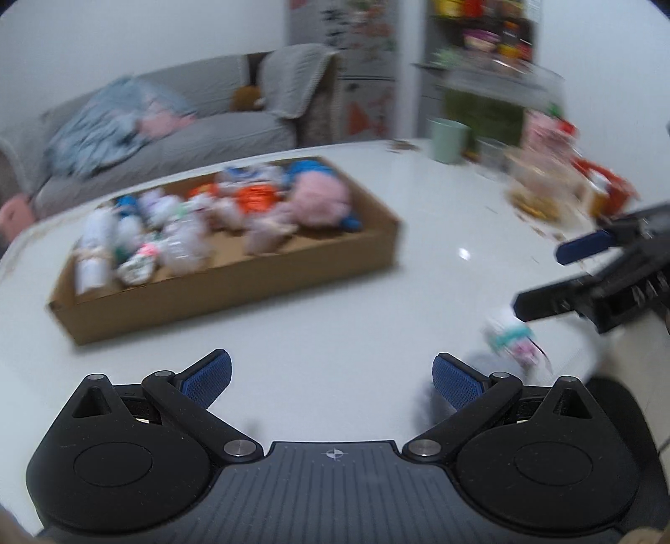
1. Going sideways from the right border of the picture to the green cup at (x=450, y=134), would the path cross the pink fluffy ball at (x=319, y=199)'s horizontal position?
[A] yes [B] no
[B]
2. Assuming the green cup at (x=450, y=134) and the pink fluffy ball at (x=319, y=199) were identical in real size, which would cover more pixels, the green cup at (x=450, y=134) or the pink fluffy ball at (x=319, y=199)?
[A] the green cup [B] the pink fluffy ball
[B]
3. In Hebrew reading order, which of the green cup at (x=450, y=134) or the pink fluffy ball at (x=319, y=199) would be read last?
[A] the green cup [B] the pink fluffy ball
[B]
